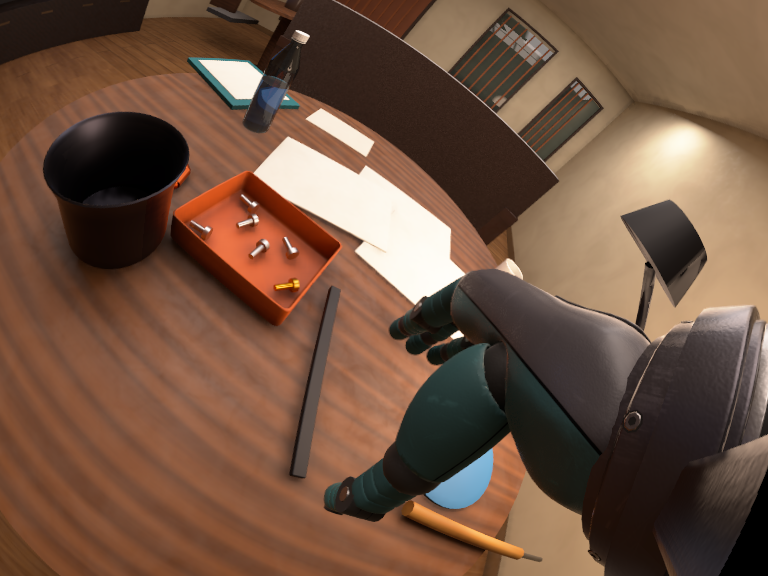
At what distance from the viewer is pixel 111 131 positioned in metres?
0.268

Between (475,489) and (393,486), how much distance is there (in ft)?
1.530

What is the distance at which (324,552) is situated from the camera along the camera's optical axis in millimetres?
268

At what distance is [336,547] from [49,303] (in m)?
0.463

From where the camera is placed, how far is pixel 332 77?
171.5 centimetres

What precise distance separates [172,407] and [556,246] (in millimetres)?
3087

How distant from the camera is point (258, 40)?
10.368 ft

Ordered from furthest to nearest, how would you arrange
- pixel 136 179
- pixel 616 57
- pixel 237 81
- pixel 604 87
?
pixel 604 87, pixel 616 57, pixel 237 81, pixel 136 179

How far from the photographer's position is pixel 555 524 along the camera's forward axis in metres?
0.996

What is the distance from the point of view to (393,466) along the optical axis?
89mm

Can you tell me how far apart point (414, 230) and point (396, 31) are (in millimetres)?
4049

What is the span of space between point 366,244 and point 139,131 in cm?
46.7

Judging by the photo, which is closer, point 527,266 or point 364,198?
point 364,198

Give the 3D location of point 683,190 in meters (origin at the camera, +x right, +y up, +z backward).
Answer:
(2.185, 0.711, -1.413)

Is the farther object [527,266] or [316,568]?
[527,266]

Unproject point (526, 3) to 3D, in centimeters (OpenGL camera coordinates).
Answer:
(180.0, 359.3, -241.4)

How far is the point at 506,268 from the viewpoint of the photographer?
2.701ft

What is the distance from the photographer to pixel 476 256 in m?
0.932

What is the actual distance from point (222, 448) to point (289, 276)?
0.907ft

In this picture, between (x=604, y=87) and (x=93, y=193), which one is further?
(x=604, y=87)

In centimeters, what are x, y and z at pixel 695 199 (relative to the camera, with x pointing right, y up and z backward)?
(213.0, 60.5, -127.6)

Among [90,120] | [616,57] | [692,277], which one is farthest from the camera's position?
[616,57]

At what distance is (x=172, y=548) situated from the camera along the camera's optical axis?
0.592 feet
